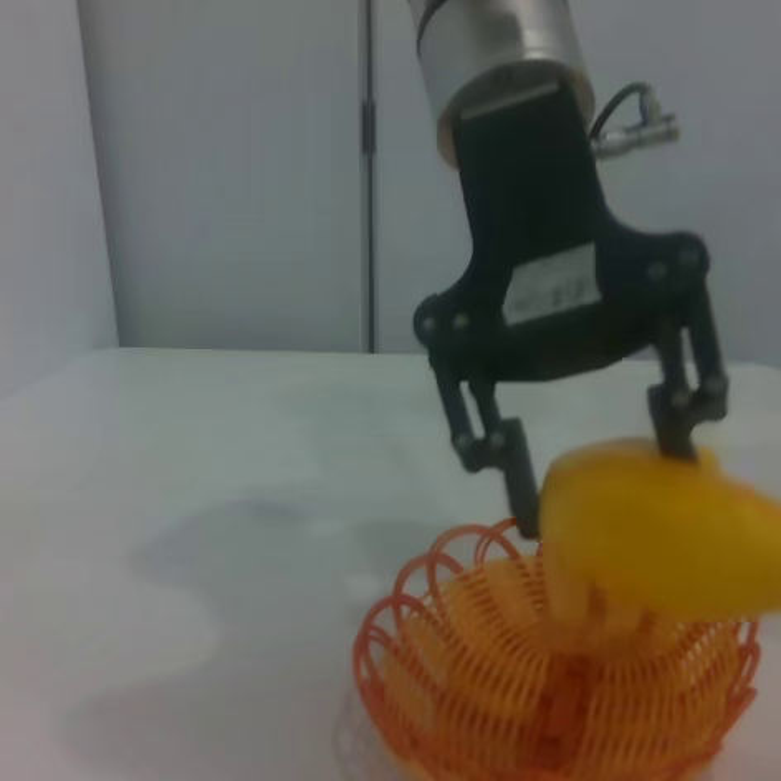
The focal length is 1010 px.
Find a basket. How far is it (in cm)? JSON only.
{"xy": [483, 685], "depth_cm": 36.8}
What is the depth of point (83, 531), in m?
0.540
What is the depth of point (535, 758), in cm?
33.3
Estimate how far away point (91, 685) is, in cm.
40.0
